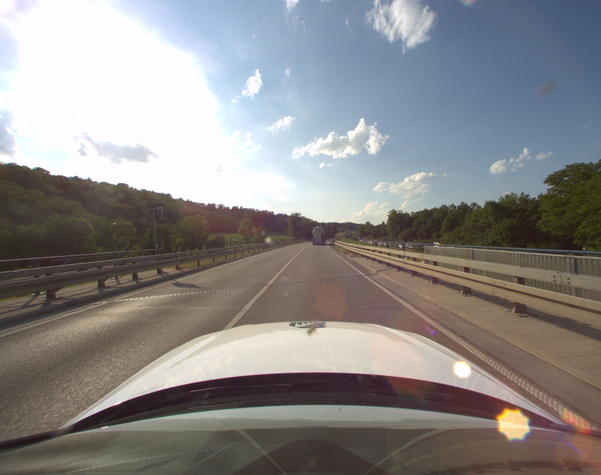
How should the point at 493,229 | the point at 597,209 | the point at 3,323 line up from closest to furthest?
the point at 3,323, the point at 597,209, the point at 493,229

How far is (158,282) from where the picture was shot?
8.28 m

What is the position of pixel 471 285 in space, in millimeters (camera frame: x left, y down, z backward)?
(-3498, 1020, -4708)

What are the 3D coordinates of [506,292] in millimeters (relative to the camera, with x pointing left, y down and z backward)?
(-3482, 958, -3877)

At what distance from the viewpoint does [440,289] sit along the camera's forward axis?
5937mm

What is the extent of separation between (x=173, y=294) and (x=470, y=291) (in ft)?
25.2

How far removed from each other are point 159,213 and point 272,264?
6323 mm

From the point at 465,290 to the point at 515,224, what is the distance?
66.0m

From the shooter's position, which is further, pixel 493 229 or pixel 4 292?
pixel 493 229

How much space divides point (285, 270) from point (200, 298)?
5.47 meters

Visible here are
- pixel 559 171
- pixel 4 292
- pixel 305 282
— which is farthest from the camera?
pixel 559 171

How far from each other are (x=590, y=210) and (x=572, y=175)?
46.4 ft

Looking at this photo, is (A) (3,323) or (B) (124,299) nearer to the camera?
(A) (3,323)

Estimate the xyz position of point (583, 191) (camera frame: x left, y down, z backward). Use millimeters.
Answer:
(-46193, -7355, -37273)

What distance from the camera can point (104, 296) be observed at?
617cm

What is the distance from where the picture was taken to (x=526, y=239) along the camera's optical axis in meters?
52.9

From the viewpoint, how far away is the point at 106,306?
542 centimetres

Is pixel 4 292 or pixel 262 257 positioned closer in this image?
pixel 4 292

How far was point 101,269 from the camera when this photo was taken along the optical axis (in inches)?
319

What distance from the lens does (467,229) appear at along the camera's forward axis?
72.1 meters

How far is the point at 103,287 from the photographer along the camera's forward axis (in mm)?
7007

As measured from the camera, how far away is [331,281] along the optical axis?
8.07 m

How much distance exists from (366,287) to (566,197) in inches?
2102
